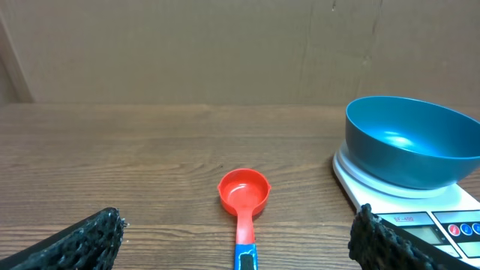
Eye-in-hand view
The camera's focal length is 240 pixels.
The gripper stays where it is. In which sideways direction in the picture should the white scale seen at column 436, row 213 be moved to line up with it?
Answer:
Left
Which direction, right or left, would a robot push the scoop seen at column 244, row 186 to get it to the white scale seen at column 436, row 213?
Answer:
Right
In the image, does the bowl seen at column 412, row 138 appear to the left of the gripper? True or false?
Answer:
False
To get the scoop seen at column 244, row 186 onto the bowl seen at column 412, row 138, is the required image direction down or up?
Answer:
Up
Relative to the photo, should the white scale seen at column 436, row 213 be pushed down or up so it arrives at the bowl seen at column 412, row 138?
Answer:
Up
